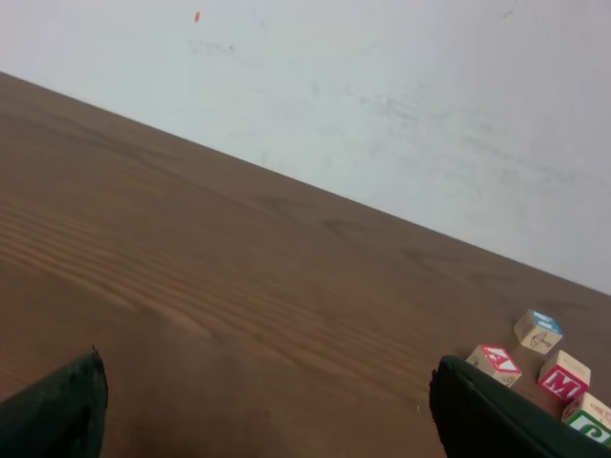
- depth order the spot at pixel x=309, y=157 vs the spot at pixel x=102, y=416 - farther: spot at pixel x=309, y=157
- nearer the camera, the spot at pixel x=77, y=285 or the spot at pixel x=5, y=340: spot at pixel x=5, y=340
- the spot at pixel x=247, y=400 distance to camera (mm): 281
- viewer distance to the spot at pixel x=564, y=438 (mm): 63
- spatial distance the spot at pixel x=5, y=340 to the spot at pixel x=309, y=157 (mm): 436
- the spot at pixel x=201, y=197 camera range (mm): 476
- the spot at pixel x=564, y=438 ↔ the spot at pixel x=247, y=400 distance (mm): 247
